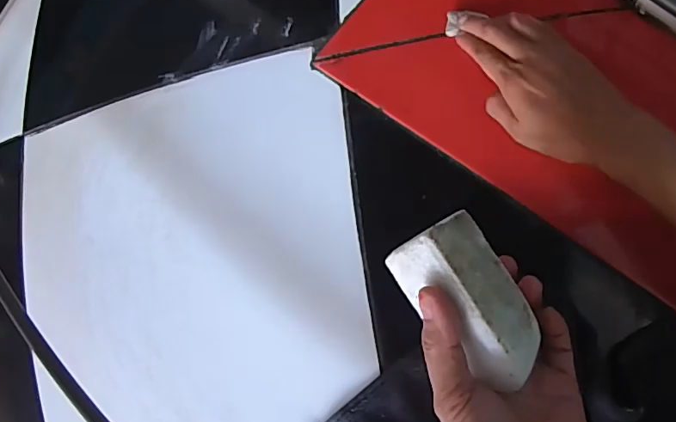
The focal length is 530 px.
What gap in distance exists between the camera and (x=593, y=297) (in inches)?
14.24

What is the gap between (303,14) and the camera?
78.8 centimetres

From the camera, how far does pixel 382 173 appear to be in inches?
16.51

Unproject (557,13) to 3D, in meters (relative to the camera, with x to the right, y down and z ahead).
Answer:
(0.180, -0.170, 0.401)

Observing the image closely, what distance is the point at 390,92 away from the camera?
42.4cm

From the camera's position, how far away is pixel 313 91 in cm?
44.6

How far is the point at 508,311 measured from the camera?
248 millimetres

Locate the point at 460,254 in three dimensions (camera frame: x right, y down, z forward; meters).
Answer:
(0.059, 0.021, 0.251)

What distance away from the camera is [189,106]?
478 millimetres

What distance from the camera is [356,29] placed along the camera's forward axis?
0.443m

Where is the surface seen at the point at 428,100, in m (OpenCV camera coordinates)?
(0.071, -0.089, 0.413)

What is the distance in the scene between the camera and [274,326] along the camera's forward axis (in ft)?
1.409
